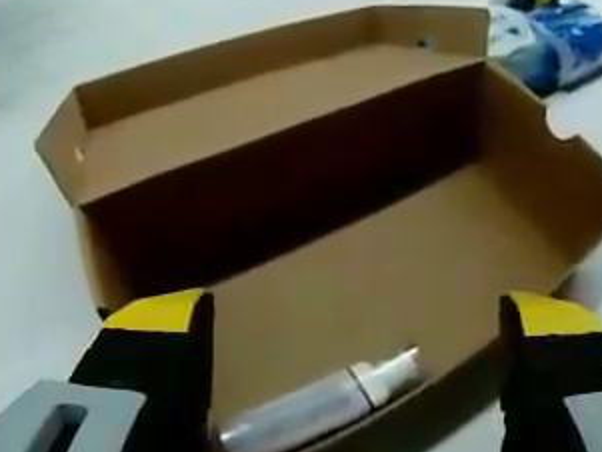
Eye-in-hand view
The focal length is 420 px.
**Question:** Camera distance of the packs at (553,47), in cm?
**Answer:** 34.1 centimetres

**Question:** Of the two, the tube at (315,409) and the box at (341,207), which one is farther back?
**Answer:** The box

**Question:** Is pixel (323,285) out past 10 centimetres from the camera?
**Answer:** Yes

**Question:** Please report how much more distance separates the camera from pixel (221,397) than from pixel (95,295). (Unit: cm)
**Answer:** 5.6 centimetres

**Question:** Compute the depth of pixel (555,65) in camera coordinates. (Unit: cm)
**Answer:** 35.3 centimetres

**Question:** Could you work out the distance between the box at (341,207) and pixel (95,295), in cm?
**Answer:** 18.6 centimetres

**Question:** Depth to pixel (105,45), please. (Unit: cm)
**Answer:** 42.8 centimetres

**Question:** camera to pixel (15,209) distance pls
(Unit: cm)
**Answer:** 30.9 centimetres

